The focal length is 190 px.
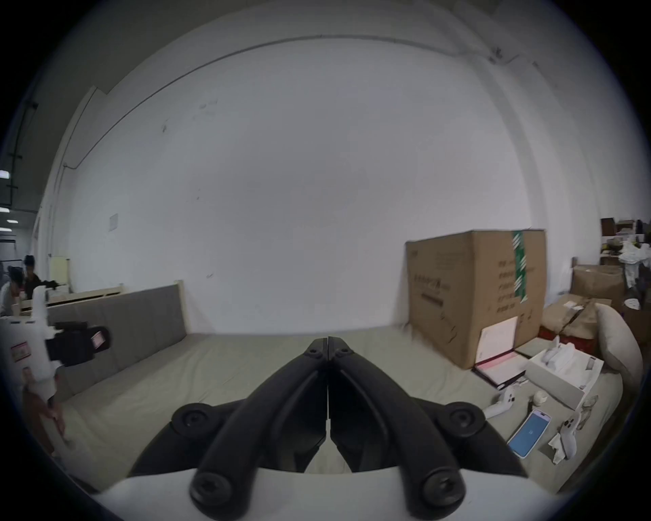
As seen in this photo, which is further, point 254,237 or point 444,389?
point 254,237

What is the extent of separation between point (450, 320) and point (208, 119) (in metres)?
2.092

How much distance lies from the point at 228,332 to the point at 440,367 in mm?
1216

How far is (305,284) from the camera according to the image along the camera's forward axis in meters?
1.118

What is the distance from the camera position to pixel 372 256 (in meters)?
1.113

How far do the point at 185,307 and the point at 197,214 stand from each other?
2.175 feet

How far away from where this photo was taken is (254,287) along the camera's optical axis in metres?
1.121

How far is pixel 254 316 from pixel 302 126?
129.2 cm

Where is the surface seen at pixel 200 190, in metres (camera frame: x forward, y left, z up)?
(1.119, 0.886, 0.495)

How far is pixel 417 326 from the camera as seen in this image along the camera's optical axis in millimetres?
965

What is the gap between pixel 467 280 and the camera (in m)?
0.538

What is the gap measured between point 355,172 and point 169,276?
59.16 inches

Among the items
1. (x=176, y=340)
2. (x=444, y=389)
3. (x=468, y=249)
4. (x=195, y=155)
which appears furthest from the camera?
(x=195, y=155)

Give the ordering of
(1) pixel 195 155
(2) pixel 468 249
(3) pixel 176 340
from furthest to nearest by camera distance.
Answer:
(1) pixel 195 155, (3) pixel 176 340, (2) pixel 468 249

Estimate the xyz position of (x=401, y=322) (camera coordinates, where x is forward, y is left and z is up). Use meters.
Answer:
(1.109, -0.481, -0.387)

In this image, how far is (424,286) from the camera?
2.922ft

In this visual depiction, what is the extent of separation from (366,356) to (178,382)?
2.620 ft

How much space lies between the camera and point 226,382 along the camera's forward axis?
0.575 metres

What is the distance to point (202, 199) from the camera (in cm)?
112.0

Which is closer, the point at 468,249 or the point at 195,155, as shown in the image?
the point at 468,249

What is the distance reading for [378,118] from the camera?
1.075 metres

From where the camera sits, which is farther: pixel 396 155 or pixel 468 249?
pixel 396 155

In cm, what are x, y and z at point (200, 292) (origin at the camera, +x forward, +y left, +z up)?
(112.6, 84.9, -21.9)
